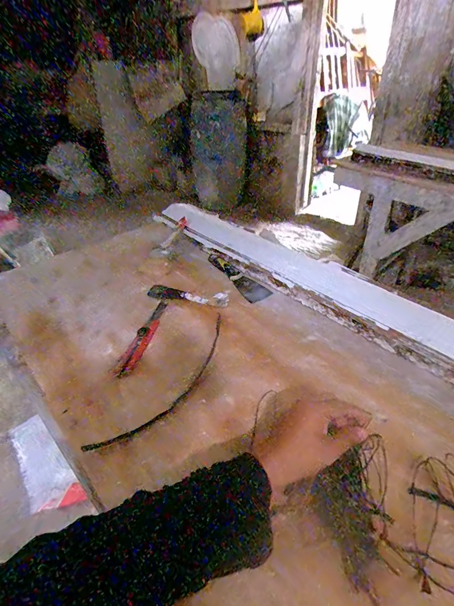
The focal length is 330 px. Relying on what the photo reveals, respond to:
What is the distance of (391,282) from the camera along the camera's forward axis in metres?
1.463

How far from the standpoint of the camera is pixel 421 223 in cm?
126.0

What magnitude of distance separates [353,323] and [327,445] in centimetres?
27.7

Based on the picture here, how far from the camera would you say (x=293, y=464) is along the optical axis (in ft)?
1.204

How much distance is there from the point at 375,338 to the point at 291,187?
7.385 feet

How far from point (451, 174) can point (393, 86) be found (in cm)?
106.4

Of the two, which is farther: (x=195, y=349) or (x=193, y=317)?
(x=193, y=317)

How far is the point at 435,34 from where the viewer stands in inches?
61.85

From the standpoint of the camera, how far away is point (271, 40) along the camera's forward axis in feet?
7.468

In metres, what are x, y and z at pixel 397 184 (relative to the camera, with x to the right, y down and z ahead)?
(0.637, -0.445, 1.244)

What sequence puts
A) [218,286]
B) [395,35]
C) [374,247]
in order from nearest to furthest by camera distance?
[218,286], [374,247], [395,35]

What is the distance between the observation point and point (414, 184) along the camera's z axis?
3.972ft

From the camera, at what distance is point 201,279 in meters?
0.735

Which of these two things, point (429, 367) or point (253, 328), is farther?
point (253, 328)

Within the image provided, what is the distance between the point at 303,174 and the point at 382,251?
4.511ft

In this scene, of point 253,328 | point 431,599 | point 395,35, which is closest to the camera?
point 431,599

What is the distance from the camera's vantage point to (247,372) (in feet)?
1.726

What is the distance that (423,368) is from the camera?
510 mm

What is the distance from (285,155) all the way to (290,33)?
2.430 ft

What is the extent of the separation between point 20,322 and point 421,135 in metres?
2.080

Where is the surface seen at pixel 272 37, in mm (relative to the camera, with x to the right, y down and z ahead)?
(309, -1805, 2264)

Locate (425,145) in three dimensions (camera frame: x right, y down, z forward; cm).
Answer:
(106.9, -85.0, 179.3)

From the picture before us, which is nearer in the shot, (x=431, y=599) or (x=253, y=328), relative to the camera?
(x=431, y=599)
